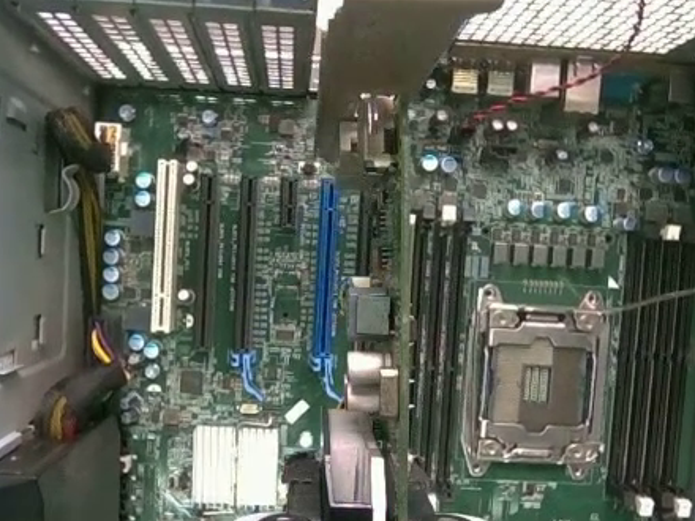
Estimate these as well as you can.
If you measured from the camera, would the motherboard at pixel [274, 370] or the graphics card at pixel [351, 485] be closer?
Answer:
I'd say the graphics card.
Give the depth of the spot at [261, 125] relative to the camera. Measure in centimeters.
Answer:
The depth is 32.3 centimetres.
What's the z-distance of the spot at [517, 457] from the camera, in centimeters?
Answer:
I'd say 32.9 centimetres.
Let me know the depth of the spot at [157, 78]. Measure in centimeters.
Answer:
Close to 30.3 centimetres.
